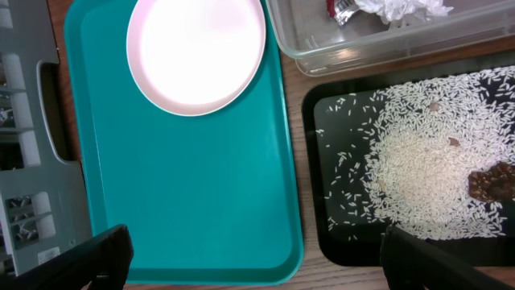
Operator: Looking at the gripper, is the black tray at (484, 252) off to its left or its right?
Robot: right
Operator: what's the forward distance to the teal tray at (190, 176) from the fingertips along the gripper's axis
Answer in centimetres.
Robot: 22.6
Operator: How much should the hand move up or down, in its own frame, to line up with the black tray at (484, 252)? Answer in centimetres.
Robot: down 13.8
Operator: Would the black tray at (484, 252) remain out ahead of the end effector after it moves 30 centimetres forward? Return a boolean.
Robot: False
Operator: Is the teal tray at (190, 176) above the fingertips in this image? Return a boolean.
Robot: True
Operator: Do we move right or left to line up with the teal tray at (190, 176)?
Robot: left
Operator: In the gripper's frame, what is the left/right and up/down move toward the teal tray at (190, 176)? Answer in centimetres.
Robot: left 8.8 / down 11.3
